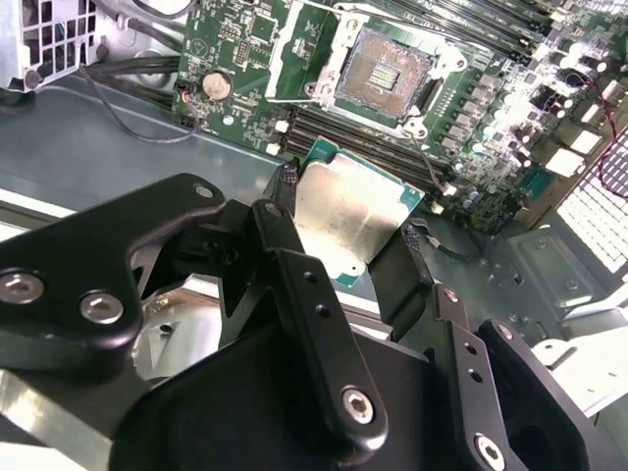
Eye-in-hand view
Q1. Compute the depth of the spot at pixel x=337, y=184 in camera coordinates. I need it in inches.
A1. About 5.8 inches.

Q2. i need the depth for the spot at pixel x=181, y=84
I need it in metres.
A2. About 0.284 metres.

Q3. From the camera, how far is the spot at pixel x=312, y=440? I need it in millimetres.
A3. About 61 millimetres.

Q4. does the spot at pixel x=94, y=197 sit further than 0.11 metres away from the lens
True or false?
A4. True.

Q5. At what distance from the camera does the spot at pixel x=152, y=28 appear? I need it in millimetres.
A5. About 286 millimetres.

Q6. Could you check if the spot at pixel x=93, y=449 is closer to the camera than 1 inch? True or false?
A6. False.

